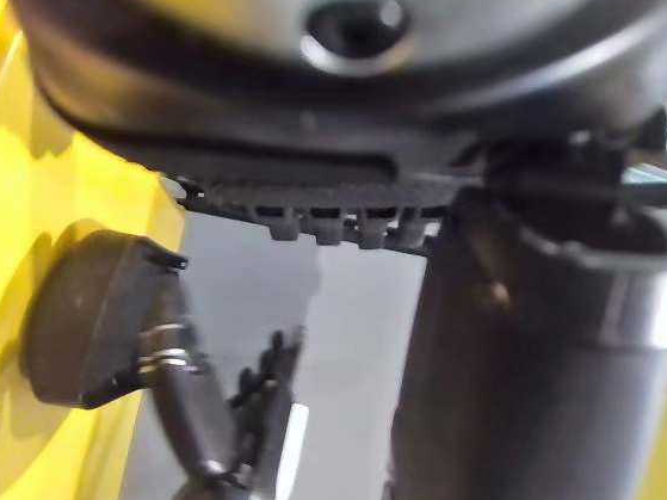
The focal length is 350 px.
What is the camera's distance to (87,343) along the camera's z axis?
249 millimetres

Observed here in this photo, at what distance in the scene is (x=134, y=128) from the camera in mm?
58

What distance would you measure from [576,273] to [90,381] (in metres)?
0.297

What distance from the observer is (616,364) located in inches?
1.70

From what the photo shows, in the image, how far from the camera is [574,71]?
0.045m

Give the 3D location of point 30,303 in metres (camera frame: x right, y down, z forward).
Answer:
(-0.207, 0.037, 0.254)

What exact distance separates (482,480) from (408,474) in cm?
1.8

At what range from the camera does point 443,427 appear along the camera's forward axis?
0.058 metres

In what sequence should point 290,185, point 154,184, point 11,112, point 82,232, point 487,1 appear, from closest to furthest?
point 487,1 → point 290,185 → point 11,112 → point 82,232 → point 154,184

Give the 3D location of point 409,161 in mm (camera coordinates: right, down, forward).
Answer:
(12, -14, 56)

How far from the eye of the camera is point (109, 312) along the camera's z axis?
0.260 m

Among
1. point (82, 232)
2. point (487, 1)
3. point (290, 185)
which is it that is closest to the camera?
point (487, 1)

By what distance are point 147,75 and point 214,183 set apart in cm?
2.0

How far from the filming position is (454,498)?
56mm

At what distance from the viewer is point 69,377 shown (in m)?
0.245

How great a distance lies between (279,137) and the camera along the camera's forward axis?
55 mm

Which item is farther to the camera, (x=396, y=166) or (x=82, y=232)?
(x=82, y=232)

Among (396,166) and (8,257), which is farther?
(8,257)

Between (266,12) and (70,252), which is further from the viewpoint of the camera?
(70,252)

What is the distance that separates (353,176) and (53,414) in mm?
364

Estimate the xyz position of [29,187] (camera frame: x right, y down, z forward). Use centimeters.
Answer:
(-19.8, -4.0, 24.7)

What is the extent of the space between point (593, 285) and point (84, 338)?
0.965 ft
